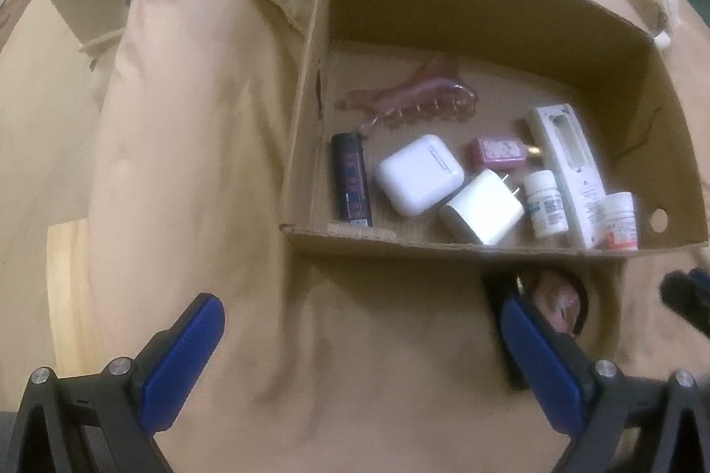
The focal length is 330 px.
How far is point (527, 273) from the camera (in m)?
0.21
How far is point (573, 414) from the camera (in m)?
0.06
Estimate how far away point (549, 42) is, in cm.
22.5
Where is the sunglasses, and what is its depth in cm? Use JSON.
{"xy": [555, 300], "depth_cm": 20.8}
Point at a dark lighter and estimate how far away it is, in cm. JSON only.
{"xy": [350, 185], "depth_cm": 21.1}
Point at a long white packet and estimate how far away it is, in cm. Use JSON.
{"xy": [568, 166], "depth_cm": 22.5}
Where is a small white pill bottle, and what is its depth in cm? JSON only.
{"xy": [544, 204], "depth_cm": 21.1}
